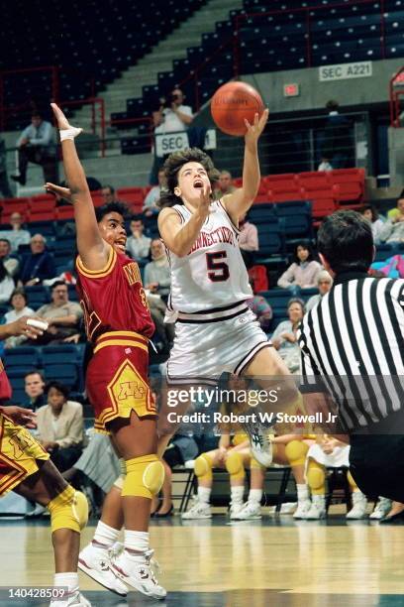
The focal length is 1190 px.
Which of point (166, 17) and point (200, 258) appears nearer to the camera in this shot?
point (200, 258)

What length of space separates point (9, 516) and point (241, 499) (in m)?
2.61

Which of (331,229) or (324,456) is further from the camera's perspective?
(324,456)

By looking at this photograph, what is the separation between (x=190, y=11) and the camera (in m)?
23.1

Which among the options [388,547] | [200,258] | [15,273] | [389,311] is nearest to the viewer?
[389,311]

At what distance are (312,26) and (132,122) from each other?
358 centimetres

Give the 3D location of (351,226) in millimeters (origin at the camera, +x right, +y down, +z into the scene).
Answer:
(521, -268, 4152)

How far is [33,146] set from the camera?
19.5 metres

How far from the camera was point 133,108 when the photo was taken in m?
21.5

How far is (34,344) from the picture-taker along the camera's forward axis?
14820 millimetres

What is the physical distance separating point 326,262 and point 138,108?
17598mm

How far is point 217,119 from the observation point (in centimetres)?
710

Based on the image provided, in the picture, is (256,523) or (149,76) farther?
(149,76)

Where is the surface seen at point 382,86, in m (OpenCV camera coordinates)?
(2.84, -3.40, 18.66)

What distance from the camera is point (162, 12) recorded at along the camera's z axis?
2342 cm

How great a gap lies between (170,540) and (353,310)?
5.17 meters

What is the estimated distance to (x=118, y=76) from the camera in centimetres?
2292

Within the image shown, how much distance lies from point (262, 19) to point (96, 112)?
3785 millimetres

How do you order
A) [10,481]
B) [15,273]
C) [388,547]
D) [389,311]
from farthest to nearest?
[15,273]
[388,547]
[10,481]
[389,311]

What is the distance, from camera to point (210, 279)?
6484 mm

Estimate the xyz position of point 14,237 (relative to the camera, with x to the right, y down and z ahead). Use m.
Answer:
(-2.76, -0.97, 17.47)

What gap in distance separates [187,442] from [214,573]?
5.25 m

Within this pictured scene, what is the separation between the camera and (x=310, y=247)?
576 inches
